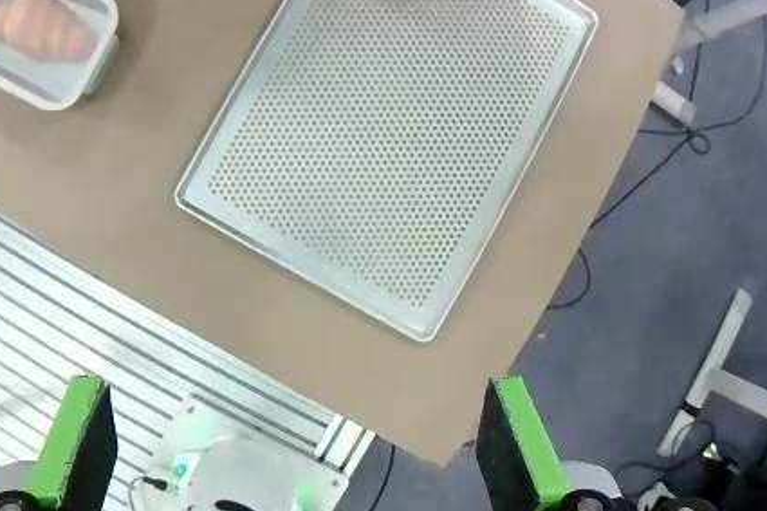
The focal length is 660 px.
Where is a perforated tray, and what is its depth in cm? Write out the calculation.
Position in the image: (367, 150)
Opposite edges: (262, 36), (518, 181)
Size in the image = sqrt((518 - 262)^2 + (181 - 36)^2) = 294 px
Physical size: about 30.8 cm
Distance from the camera = focal length * physical size / size in the image = 660 * 30.8 / 294 = 69.1 cm
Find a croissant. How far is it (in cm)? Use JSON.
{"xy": [33, 24], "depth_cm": 63.6}
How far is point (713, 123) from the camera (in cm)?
151.7
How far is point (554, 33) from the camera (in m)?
0.659
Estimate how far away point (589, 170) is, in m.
0.663
